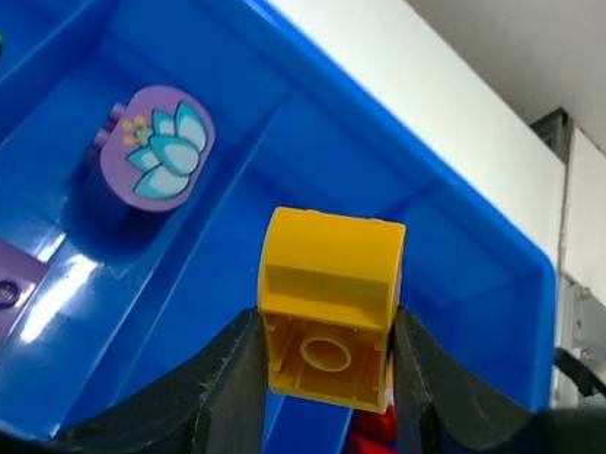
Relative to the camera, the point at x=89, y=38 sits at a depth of 26.0 centimeters.
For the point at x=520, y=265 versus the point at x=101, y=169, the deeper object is the point at x=520, y=265.
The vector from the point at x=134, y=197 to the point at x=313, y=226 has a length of 11.9 centimeters.
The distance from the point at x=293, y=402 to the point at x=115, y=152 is 13.3 centimeters.
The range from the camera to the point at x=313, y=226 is 13.6 centimeters.
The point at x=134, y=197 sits 23.2 centimeters from the camera.
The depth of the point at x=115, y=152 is 23.5 centimeters.
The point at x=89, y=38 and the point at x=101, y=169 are 6.9 centimeters apart.
